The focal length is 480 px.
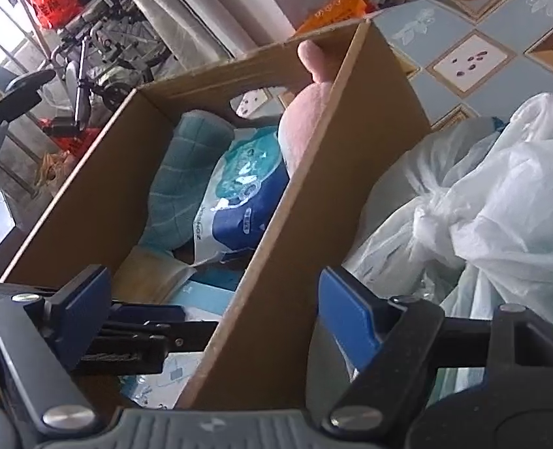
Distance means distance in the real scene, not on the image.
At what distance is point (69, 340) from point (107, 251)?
39.1 cm

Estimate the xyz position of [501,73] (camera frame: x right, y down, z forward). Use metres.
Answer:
(0.198, -0.122, 0.372)

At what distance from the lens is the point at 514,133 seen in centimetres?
21.3

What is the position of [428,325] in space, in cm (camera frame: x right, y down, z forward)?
(2.9, 1.9, 8.7)

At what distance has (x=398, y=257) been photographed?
209 millimetres

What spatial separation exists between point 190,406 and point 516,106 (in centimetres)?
31.5

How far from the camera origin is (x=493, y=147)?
21.8cm

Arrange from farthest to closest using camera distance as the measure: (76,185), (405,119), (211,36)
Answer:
(211,36), (76,185), (405,119)

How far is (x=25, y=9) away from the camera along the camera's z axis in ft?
6.29

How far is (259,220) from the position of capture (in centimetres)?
37.3

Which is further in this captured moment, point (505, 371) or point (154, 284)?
point (154, 284)

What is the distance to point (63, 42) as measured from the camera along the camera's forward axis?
1.91 metres

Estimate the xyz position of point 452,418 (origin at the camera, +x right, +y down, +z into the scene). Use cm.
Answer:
(2.5, 2.7, 6.0)

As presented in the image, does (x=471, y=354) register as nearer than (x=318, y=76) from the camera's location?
Yes

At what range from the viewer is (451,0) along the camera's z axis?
18.67 inches

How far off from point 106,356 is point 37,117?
216.8cm

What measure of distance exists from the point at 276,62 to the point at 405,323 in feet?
1.11

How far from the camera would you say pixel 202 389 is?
20.6 cm

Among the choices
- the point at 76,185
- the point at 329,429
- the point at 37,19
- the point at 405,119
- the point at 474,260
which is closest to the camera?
the point at 329,429

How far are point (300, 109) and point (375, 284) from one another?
0.571 feet

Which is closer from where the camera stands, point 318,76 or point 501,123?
point 501,123

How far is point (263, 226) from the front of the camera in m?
0.37

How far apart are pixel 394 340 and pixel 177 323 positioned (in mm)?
204
